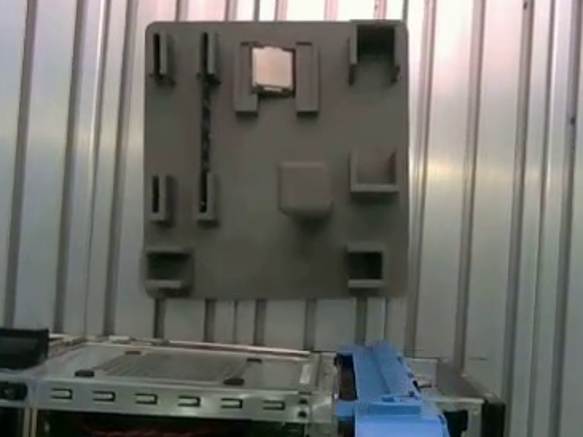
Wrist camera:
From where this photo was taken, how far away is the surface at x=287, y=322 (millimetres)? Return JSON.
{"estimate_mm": 502}
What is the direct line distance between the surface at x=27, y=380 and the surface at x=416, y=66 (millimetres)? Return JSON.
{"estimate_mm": 362}
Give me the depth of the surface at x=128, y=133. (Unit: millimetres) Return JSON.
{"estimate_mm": 523}
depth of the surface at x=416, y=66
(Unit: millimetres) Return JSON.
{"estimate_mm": 512}
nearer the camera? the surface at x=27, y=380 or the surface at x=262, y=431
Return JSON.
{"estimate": "surface at x=27, y=380"}
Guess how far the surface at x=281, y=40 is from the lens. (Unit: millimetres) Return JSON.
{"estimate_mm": 509}
